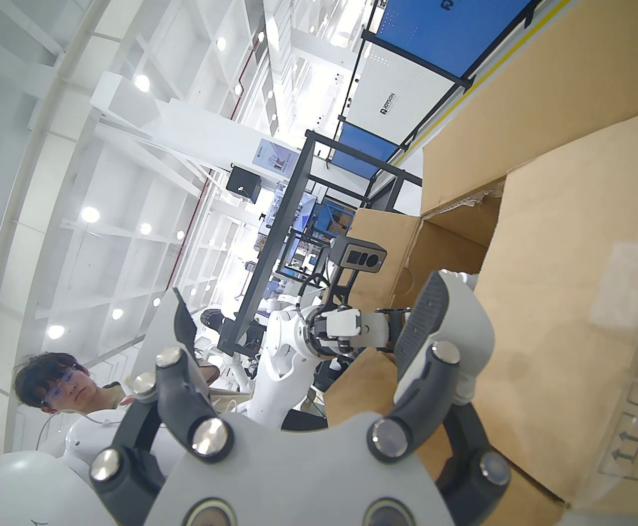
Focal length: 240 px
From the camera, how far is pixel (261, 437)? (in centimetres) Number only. 6.0
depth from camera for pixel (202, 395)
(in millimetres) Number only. 72
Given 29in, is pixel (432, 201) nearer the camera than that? Yep.
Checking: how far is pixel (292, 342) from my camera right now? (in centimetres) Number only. 34.2
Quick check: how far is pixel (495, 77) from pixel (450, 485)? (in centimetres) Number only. 36.8
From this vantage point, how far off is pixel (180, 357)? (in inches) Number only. 3.0
